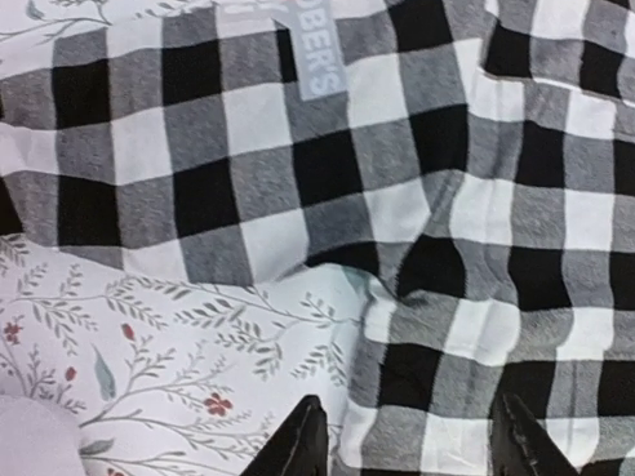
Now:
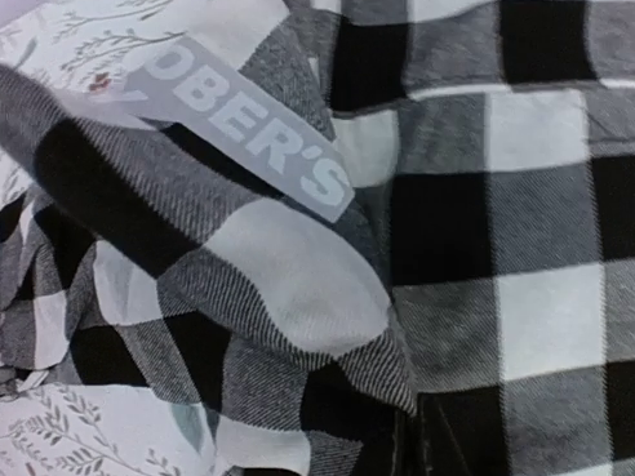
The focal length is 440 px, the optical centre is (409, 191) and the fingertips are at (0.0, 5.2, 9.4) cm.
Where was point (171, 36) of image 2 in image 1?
out of view
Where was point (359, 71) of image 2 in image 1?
[505, 55]
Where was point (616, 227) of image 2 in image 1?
[621, 178]
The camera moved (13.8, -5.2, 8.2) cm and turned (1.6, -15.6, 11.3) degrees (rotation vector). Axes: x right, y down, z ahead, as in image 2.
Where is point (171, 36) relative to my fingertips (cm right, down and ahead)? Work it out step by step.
In image 1: out of view, so can't triangulate
Estimated depth ≈ 19.1 cm
Right of the camera ≈ -12.0 cm
Down from the camera ≈ -7.8 cm
Offset = (right, down, depth) − fingertips = (-12.0, -7.8, 19.1) − (0.0, 5.2, 9.4) = (-12.0, -13.0, 9.7) cm
Between the fingers? no
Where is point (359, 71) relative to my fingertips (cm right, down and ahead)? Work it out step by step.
In image 1: (505, 55)
Lens distortion: small
With the camera's turn undone = (505, 55) rotated by (-1.6, 15.6, -11.3) degrees = (608, 26)
Parallax in x = 608 − 359 = 249 px
Pixels from centre = 608 − 409 = 199 px
Depth = (focal length × move right − pixels from centre × move ahead) / parallax = (440 × 13.8 − 199 × 8.2) / 249 = (6072 − 1631.8) / 249 = 4440.2 / 249 = 17.8 cm
Right of the camera ≈ -2.1 cm
Down from the camera ≈ -5.0 cm
Offset = (right, down, depth) − fingertips = (-2.1, -5.0, 17.8) − (0.0, 5.2, 9.4) = (-2.1, -10.2, 8.4) cm
Between the fingers? no
